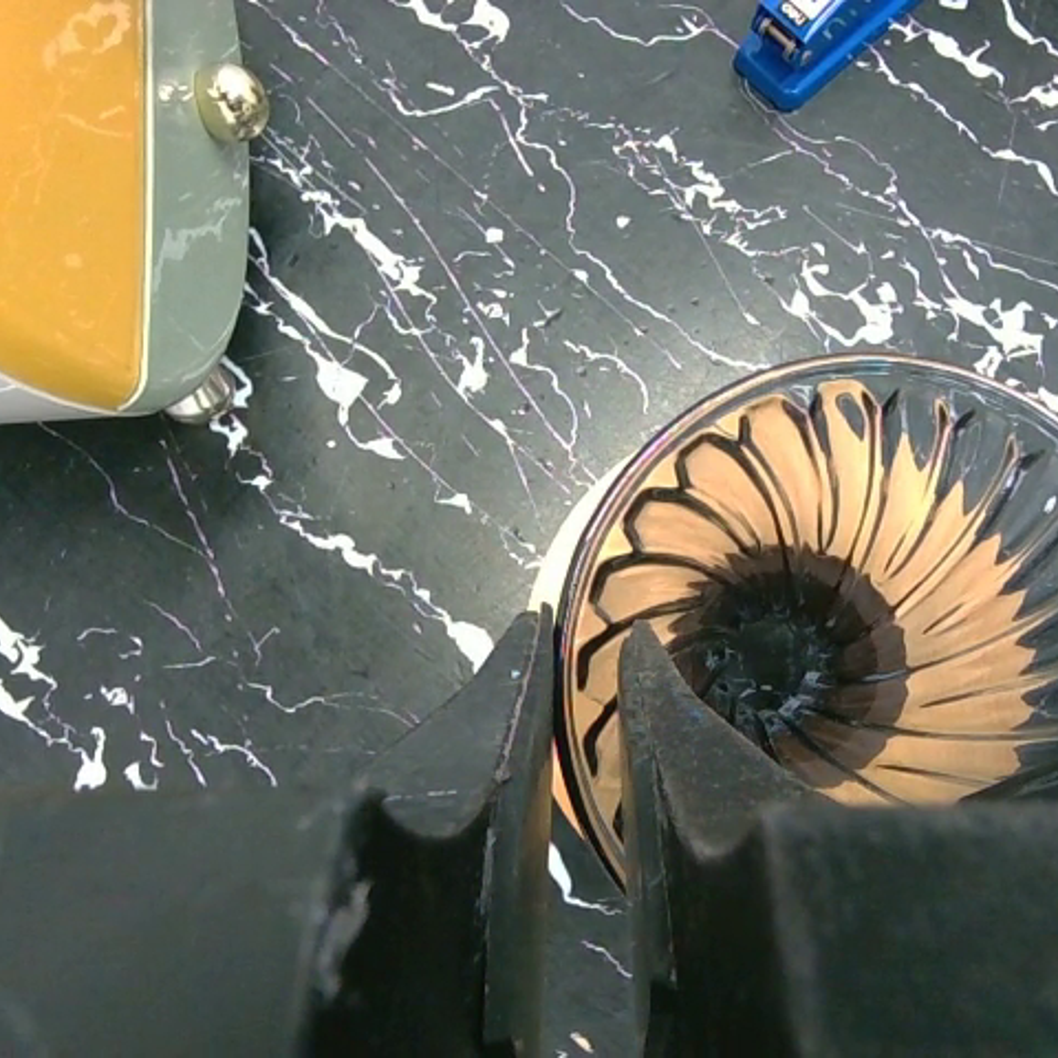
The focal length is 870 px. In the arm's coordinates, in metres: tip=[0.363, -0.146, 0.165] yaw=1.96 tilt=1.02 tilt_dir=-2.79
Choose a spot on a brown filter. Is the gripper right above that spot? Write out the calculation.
Brown filter: pixel (895, 574)
Where the gripper would land: (587, 644)
Gap right in the picture ~ 0.069 m
Gap up in the picture ~ 0.017 m
Picture right, in the arm's axes = (cos(yaw), sin(yaw)) = (cos(1.96), sin(1.96)) = (-0.379, 0.925)
Picture up, in the arm's axes = (-sin(yaw), cos(yaw)) = (-0.925, -0.379)
Move = gap right * picture right + gap up * picture up = 0.069 * (-0.379, 0.925) + 0.017 * (-0.925, -0.379) = (-0.042, 0.057) m
New position = tip + move = (0.363, -0.146) + (-0.042, 0.057) = (0.321, -0.089) m
Distance to move = sqrt((-0.042)**2 + 0.057**2) = 0.071 m
Lined up (within 0.02 m)? 0.071 >= 0.02, so no
